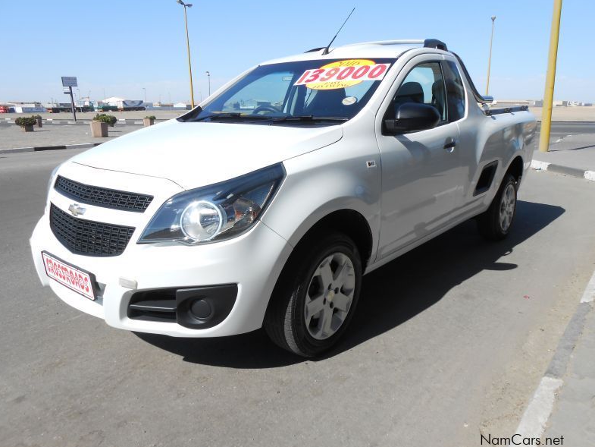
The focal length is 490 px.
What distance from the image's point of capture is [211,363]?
2.86 metres

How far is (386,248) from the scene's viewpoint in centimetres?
327

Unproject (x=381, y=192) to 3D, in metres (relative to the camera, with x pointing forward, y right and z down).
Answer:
(3.05, 0.52, -0.19)

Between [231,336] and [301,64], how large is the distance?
84.7 inches

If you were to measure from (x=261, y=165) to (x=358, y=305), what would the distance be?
5.33 feet

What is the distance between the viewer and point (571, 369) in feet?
8.72

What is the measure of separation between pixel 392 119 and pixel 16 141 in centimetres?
1929

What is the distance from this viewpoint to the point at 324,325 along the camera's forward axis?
2883mm

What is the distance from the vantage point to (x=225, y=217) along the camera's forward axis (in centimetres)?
230

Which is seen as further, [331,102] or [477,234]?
[477,234]

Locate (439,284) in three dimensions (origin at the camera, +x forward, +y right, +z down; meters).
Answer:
(4.08, 1.18, 0.50)

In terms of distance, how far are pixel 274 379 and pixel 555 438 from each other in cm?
137

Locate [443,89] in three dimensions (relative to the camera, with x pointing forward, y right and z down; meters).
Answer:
(4.03, 1.19, -1.09)

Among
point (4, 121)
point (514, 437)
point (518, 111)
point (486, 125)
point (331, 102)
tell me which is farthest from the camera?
point (4, 121)

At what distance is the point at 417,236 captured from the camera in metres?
3.60

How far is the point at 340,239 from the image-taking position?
110 inches

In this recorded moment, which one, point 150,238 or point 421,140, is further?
point 421,140

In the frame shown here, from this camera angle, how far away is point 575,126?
29141mm

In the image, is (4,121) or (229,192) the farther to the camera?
(4,121)

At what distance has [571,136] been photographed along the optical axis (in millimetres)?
19671

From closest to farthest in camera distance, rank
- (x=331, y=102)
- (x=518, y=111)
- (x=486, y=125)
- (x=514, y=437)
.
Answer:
(x=514, y=437)
(x=331, y=102)
(x=486, y=125)
(x=518, y=111)

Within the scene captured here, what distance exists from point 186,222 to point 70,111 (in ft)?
242

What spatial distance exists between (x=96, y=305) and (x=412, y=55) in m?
2.70
